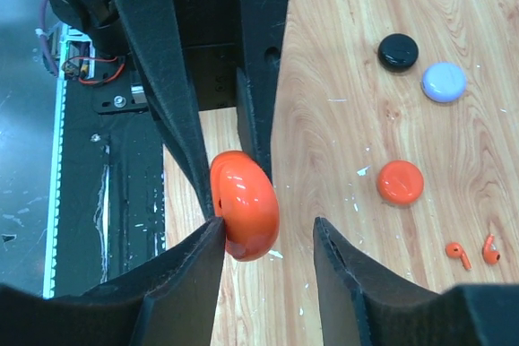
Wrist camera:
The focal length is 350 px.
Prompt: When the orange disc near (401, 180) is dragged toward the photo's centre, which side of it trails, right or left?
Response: right

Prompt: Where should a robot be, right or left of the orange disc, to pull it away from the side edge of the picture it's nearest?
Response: left

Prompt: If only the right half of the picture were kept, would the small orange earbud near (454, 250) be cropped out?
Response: no

